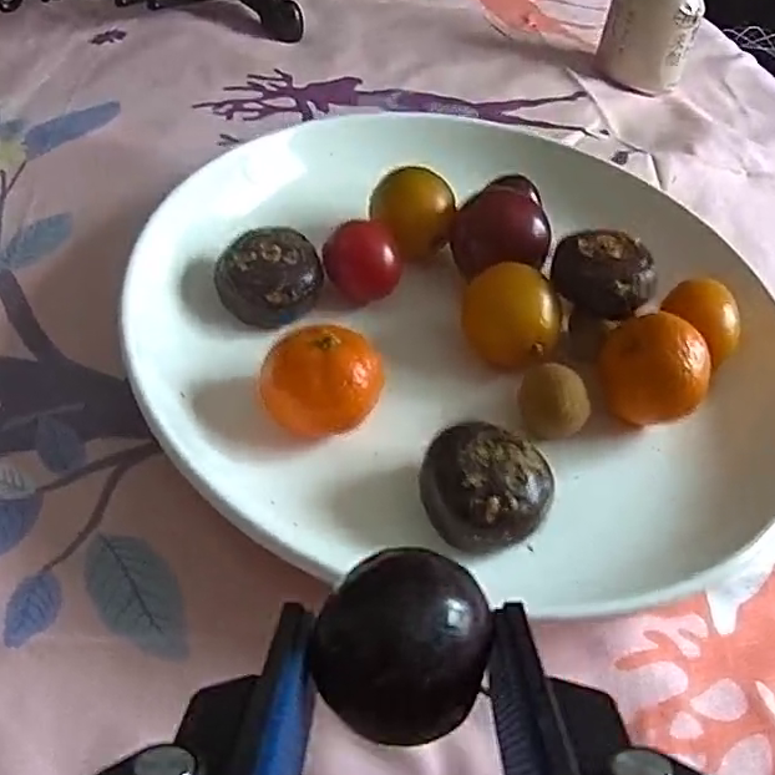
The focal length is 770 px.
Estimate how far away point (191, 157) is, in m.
0.34
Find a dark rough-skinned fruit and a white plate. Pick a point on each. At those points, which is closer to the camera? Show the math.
Dark rough-skinned fruit: pixel (401, 636), depth ≈ 11.1 cm
White plate: pixel (651, 511), depth ≈ 24.6 cm
Depths: 11.1 < 24.6
Closer to the camera: dark rough-skinned fruit
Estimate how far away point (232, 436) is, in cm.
23.7
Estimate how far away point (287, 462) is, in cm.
23.7
